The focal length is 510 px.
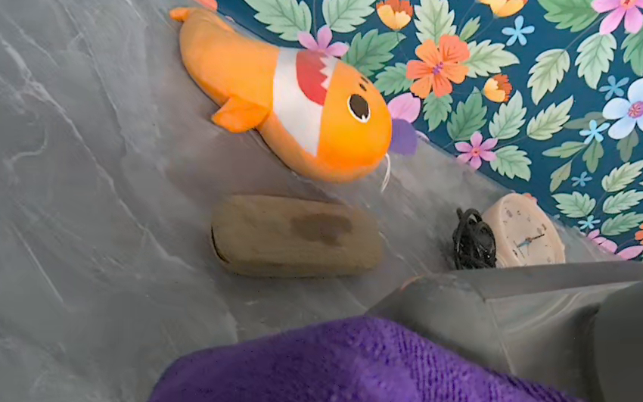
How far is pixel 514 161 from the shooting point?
0.716m

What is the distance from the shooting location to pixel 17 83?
0.429 m

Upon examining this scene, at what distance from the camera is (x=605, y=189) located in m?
0.735

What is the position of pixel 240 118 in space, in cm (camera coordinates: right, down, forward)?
(-6.4, -6.1, 46.0)

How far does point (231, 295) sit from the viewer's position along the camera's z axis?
0.418 metres

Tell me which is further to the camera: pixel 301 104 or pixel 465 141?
pixel 465 141

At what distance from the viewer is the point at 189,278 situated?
1.338ft

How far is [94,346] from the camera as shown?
1.151ft

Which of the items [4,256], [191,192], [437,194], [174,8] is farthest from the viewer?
[437,194]

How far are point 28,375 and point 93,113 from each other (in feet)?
0.656

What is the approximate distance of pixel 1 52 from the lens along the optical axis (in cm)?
43.7

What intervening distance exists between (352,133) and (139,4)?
0.236 meters

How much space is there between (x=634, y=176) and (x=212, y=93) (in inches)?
23.73

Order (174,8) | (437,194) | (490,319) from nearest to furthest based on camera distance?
(490,319) < (174,8) < (437,194)

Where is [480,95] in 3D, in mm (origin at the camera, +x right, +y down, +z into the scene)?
(203, -123, 646)

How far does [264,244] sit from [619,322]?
1.011 feet

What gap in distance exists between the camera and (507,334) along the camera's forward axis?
14.0 cm

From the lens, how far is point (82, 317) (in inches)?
14.05

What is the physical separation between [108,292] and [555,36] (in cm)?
52.1

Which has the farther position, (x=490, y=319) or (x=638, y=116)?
(x=638, y=116)

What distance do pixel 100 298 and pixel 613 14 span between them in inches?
22.36

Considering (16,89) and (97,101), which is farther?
(97,101)

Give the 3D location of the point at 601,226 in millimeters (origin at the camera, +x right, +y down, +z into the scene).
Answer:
(473, 39, 799)
